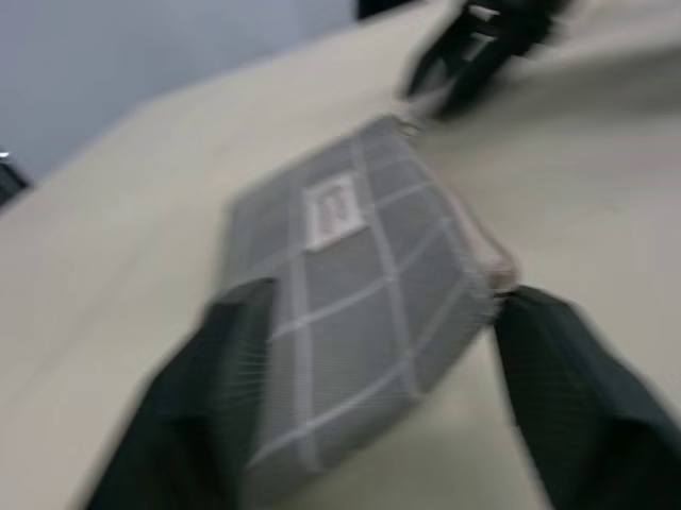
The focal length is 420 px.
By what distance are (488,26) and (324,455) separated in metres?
0.289

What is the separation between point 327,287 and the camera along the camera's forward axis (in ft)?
0.494

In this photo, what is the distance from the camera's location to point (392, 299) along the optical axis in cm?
12.1

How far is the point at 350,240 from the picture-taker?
0.162 meters

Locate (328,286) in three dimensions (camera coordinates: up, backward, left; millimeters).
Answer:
(-10, -150, 4)

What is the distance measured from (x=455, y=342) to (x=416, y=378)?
0.012 m

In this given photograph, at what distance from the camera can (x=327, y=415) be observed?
102 millimetres

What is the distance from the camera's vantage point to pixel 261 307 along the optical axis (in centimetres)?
8.6

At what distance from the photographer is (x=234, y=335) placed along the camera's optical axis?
0.072 m

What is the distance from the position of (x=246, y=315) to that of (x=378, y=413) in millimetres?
41

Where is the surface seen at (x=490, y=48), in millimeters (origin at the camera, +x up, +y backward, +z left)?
(136, -269, -97)

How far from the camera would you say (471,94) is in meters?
0.288

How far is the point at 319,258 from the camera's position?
0.167m

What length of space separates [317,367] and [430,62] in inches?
10.63

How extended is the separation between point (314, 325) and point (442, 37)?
258 millimetres

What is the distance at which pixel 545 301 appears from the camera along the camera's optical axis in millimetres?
80

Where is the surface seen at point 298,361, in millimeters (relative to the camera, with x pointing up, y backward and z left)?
(-31, -126, 12)
